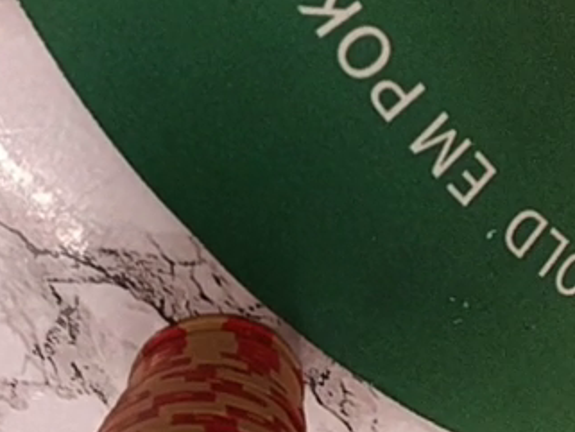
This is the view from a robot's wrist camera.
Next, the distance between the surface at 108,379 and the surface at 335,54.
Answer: 85 mm
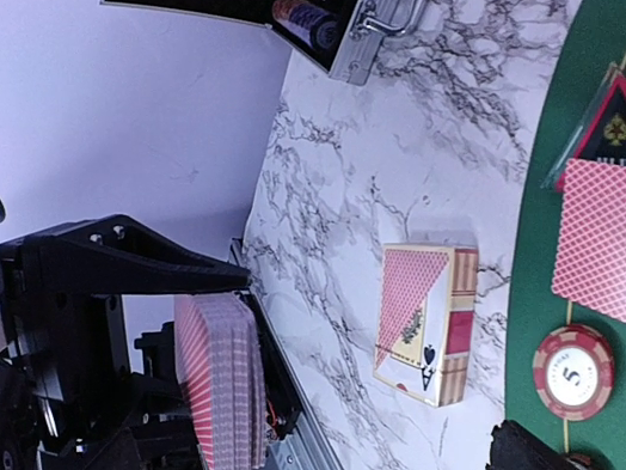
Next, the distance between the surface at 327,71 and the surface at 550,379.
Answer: 274 mm
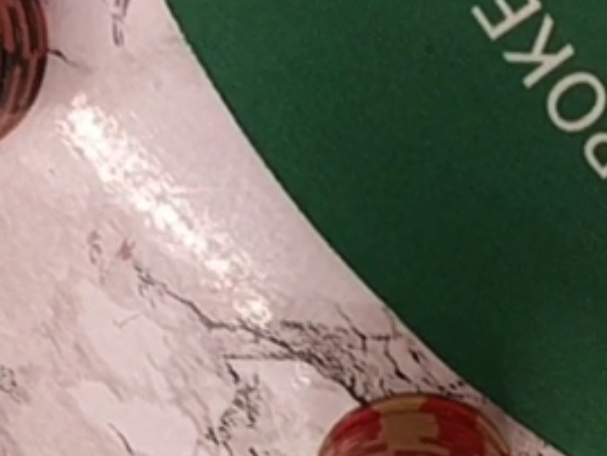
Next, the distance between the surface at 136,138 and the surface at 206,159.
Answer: 13 mm
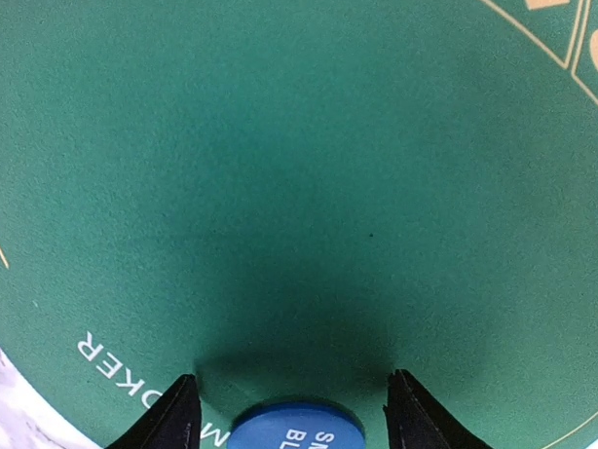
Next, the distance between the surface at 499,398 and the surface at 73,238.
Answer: 160 mm
